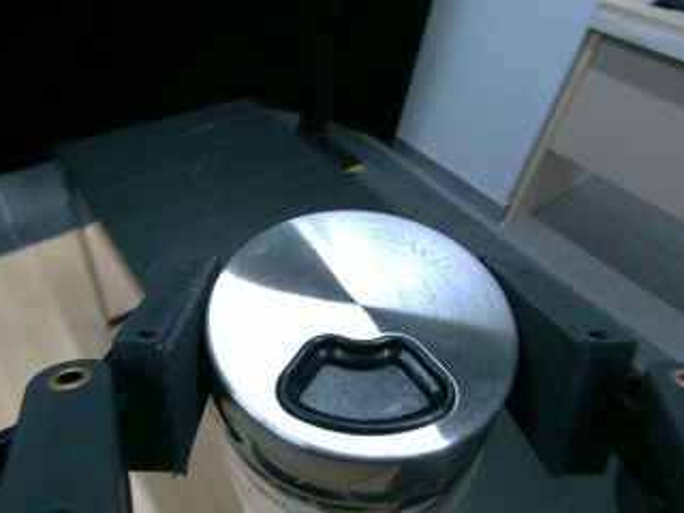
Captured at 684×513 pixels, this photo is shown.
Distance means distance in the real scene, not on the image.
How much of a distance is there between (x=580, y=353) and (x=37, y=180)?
5.892 ft

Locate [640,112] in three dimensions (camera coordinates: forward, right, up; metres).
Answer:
(1.183, 0.724, 0.352)

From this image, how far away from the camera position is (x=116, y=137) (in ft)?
1.265

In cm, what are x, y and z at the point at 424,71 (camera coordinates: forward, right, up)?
(162.6, 28.1, 63.9)

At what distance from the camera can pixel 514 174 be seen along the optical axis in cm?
151.8

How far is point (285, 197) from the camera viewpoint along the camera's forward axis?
1.169 ft

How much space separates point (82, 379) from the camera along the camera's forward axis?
0.064 metres

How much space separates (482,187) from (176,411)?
1649 millimetres

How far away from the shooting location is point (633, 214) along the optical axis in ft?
5.766

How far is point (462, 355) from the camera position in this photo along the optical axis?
81 mm

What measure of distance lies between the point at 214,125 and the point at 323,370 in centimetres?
38.8

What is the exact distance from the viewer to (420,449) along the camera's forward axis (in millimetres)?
69

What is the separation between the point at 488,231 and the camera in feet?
5.301

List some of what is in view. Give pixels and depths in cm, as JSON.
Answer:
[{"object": "shiny silver lid", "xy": [362, 330], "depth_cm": 8.3}]

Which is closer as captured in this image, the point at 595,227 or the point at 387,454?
the point at 387,454

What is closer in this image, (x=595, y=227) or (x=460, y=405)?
(x=460, y=405)

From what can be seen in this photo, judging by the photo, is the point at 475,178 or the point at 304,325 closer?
the point at 304,325

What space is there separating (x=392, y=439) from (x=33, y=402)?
0.166 ft
